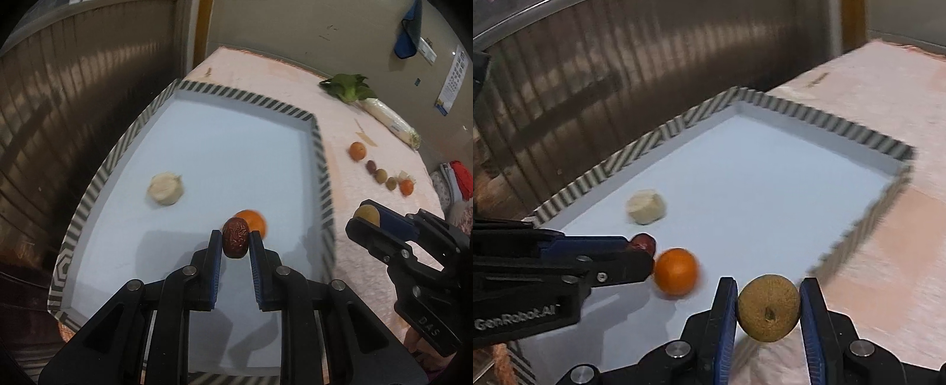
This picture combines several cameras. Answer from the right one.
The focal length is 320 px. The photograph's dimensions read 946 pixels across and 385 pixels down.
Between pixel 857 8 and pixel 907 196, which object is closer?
pixel 907 196

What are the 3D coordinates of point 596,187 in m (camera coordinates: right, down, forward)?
(-0.115, -0.006, 0.307)

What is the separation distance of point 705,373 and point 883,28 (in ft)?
2.837

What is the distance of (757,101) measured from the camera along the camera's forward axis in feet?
1.140

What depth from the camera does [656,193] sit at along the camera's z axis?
10.79 inches

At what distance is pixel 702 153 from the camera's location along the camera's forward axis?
0.337 metres

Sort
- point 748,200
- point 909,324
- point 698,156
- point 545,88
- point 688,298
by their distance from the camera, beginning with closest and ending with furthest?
point 909,324 → point 688,298 → point 748,200 → point 698,156 → point 545,88

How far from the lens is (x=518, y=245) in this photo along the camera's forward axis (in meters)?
0.162

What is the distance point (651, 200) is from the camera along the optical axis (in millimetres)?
268

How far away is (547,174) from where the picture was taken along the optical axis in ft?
1.357

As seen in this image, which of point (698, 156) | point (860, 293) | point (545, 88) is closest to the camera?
point (860, 293)

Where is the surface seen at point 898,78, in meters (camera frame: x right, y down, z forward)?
(0.282, -0.180, 0.401)

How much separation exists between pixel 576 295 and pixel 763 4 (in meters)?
0.595

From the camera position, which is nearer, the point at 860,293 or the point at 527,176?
the point at 860,293

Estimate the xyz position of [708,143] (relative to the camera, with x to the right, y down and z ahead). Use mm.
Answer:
(-2, -54, 348)

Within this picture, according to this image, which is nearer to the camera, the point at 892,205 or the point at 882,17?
the point at 892,205

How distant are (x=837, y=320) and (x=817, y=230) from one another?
0.149 meters

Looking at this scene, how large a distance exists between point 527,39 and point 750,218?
351 mm

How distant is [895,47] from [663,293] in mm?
622

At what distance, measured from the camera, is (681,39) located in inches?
18.35

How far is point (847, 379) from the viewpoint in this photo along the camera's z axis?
0.201 feet

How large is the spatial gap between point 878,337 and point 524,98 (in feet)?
1.471

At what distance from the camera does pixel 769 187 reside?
0.273 meters
